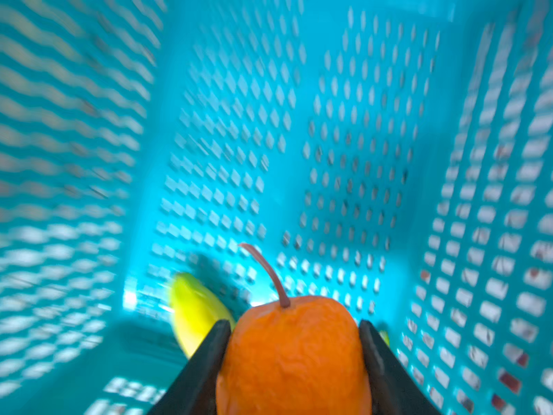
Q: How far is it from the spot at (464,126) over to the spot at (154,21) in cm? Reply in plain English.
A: Close to 21.0 cm.
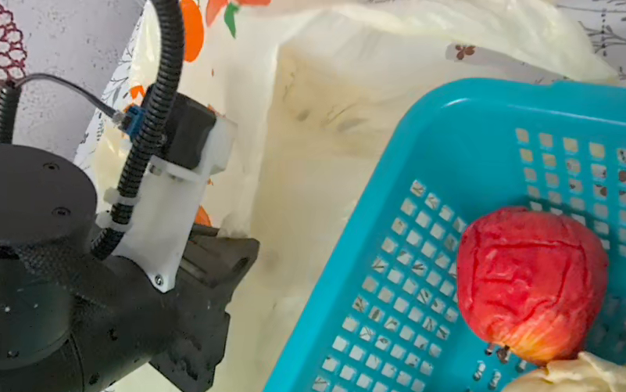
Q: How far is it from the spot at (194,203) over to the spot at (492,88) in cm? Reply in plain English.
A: Close to 15.5 cm.
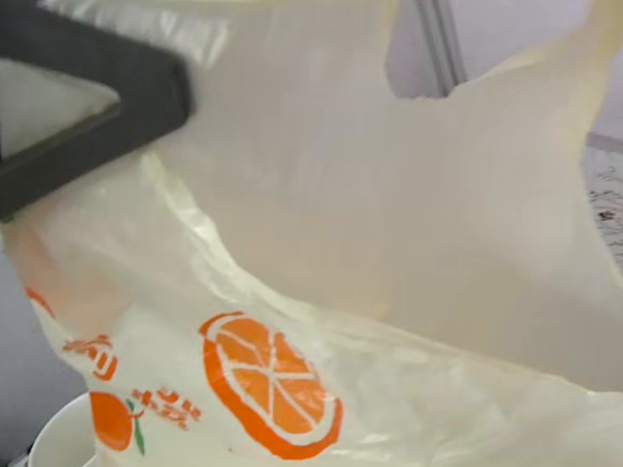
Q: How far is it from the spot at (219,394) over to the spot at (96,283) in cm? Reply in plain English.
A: Close to 4.6 cm.
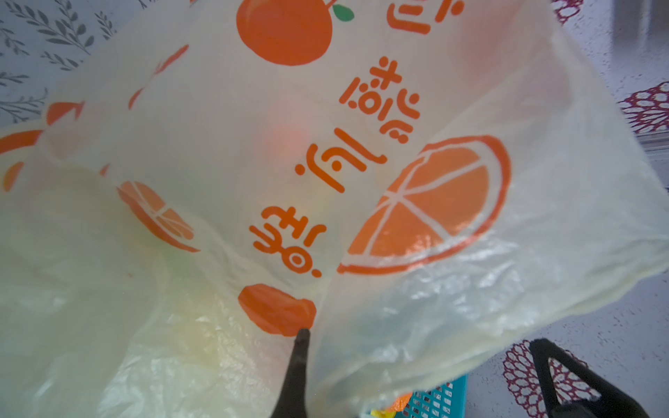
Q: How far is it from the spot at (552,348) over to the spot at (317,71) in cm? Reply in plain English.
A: Close to 30.4 cm.
